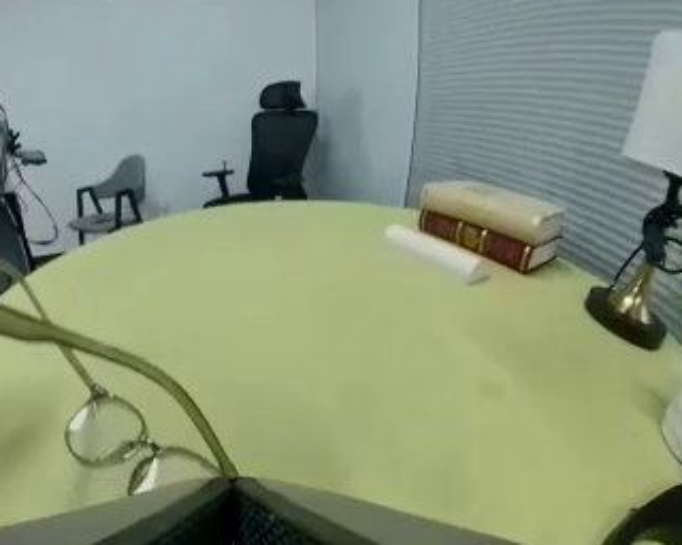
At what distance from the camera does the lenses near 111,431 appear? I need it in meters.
0.157m

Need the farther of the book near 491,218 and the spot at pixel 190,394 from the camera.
The book near 491,218

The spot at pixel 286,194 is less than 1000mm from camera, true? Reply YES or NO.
NO

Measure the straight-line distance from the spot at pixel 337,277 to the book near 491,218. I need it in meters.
0.295m

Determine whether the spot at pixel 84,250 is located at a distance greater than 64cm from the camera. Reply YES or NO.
NO

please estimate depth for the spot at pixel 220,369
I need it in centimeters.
23.4cm

